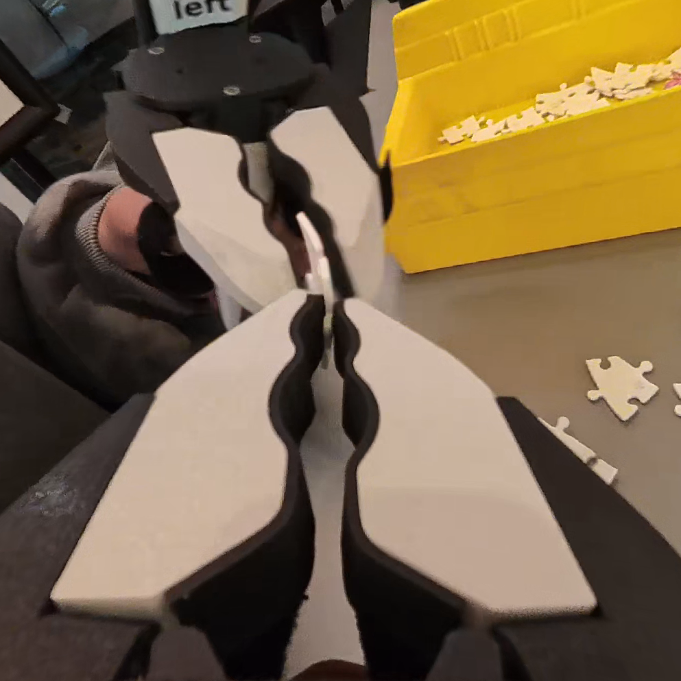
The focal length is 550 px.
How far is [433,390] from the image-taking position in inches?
3.77

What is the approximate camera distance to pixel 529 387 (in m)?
0.32

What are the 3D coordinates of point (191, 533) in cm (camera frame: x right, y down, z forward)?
(-1.9, 2.5, 7.0)

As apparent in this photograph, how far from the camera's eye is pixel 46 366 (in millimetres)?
374

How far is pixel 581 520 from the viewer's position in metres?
0.07

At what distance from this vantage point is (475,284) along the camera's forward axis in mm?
381

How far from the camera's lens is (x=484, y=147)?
0.995 feet

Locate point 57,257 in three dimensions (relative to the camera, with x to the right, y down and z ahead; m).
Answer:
(-0.175, -0.050, 0.340)

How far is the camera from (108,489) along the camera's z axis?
0.08m

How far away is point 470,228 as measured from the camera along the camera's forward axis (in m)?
0.36

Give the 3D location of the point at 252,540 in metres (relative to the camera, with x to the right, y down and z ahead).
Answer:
(-0.011, 0.025, 0.069)

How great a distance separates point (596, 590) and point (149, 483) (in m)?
0.06

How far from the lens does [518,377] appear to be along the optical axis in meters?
0.32
